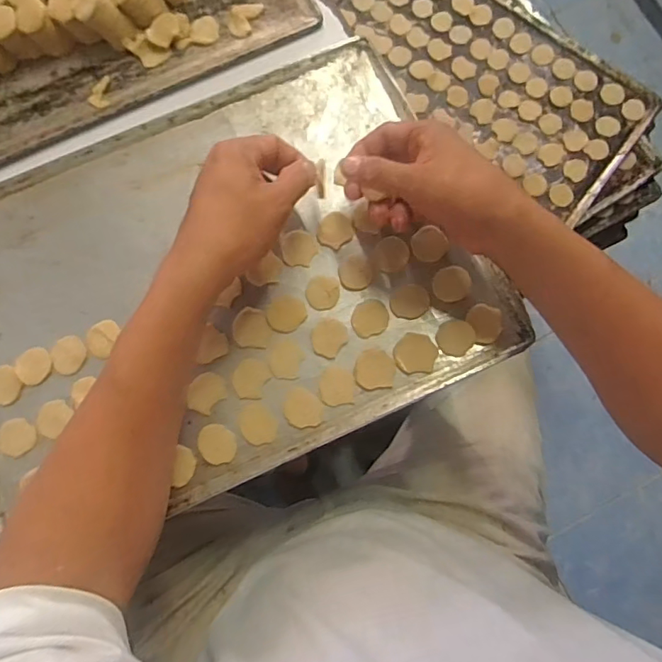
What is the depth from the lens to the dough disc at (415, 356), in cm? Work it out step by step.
Edges: (393, 353), (438, 353)
True size parallel to the image plane: about 3.7 cm
Apparent size = 438 - 393 = 45 px
Focal length: about 500 px
Depth = focal length * true size / apparent size = 500 * 3.7 / 45 = 41.1 cm
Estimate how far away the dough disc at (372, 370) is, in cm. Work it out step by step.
Edges: (353, 369), (396, 369)
True size parallel to the image plane: about 3.4 cm
Apparent size = 396 - 353 = 43 px
Depth = focal length * true size / apparent size = 500 * 3.4 / 43 = 39.5 cm
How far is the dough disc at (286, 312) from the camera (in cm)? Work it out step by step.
Edges: (265, 314), (307, 314)
True size parallel to the image plane: about 3.5 cm
Apparent size = 307 - 265 = 42 px
Depth = focal length * true size / apparent size = 500 * 3.5 / 42 = 41.7 cm
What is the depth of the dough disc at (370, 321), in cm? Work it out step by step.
Edges: (369, 299), (369, 337)
True size parallel to the image plane: about 3.2 cm
Apparent size = 337 - 299 = 38 px
Depth = focal length * true size / apparent size = 500 * 3.2 / 38 = 42.1 cm
